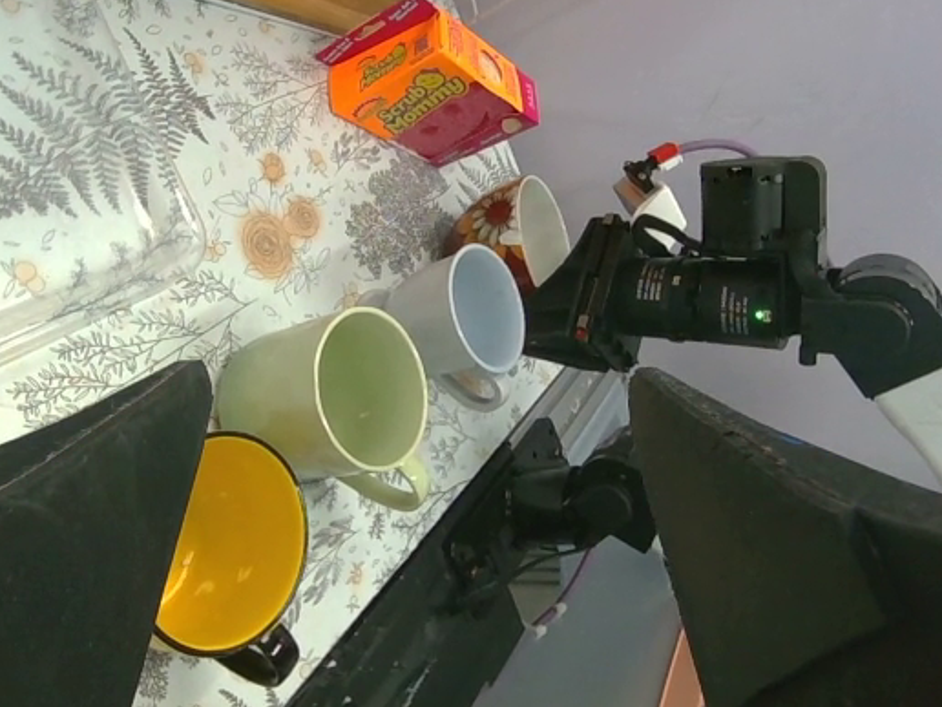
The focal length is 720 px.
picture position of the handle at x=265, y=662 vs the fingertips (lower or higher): Lower
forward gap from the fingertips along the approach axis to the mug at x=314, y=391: 4.0 inches
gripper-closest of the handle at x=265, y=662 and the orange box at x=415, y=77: The handle
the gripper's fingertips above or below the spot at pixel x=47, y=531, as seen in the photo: Above
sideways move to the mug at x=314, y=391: Left by 2.0 inches
